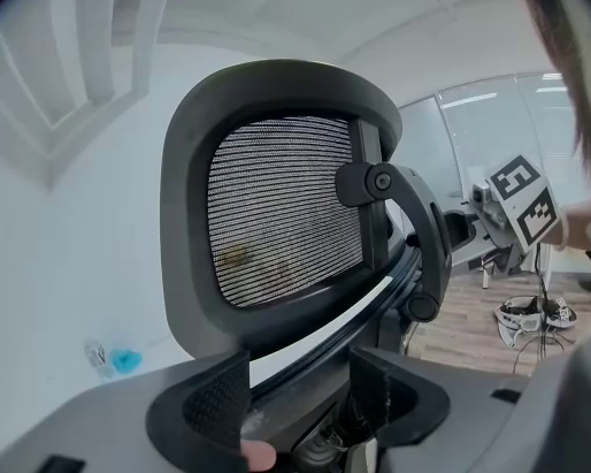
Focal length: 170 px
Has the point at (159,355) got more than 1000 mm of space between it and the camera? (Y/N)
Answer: N
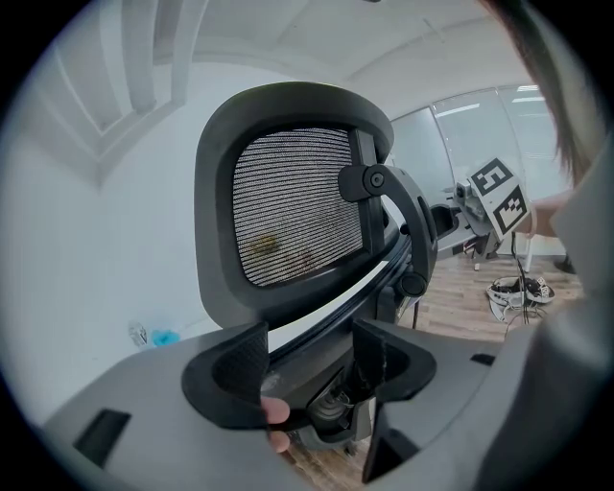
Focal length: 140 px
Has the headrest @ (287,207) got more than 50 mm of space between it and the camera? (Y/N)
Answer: Y
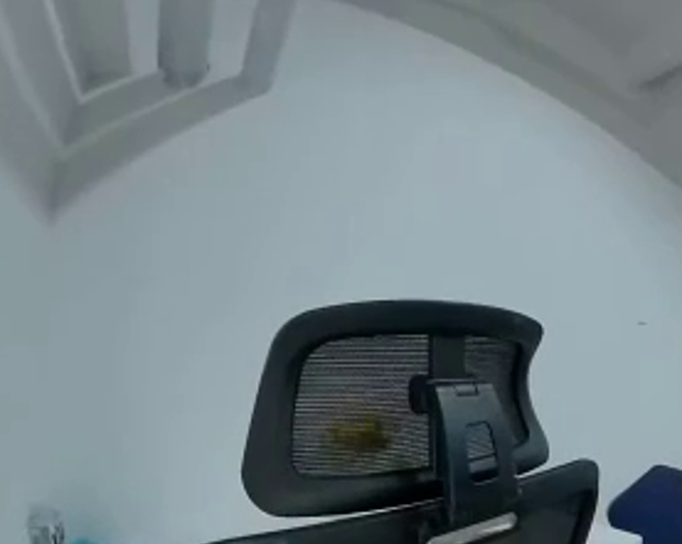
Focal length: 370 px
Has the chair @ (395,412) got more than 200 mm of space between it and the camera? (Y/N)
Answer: Y
